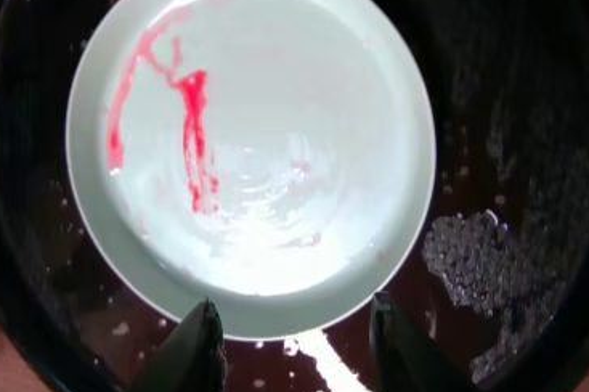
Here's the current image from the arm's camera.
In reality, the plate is 0.184 meters wide.
